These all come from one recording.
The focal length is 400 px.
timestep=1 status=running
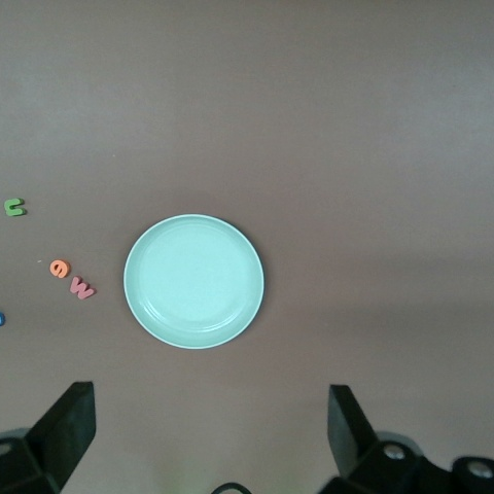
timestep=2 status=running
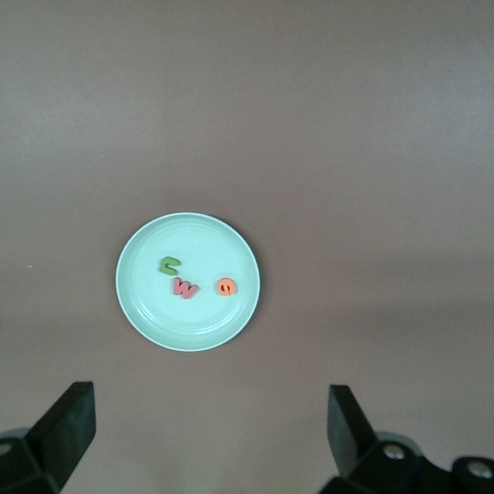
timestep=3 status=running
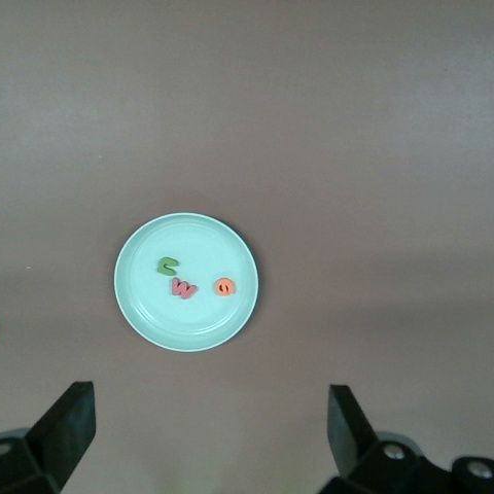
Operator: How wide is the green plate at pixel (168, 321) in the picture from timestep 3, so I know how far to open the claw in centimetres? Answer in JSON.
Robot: {"answer_cm": 19.9}
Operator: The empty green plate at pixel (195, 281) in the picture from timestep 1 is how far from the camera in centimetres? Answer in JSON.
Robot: {"answer_cm": 58.4}
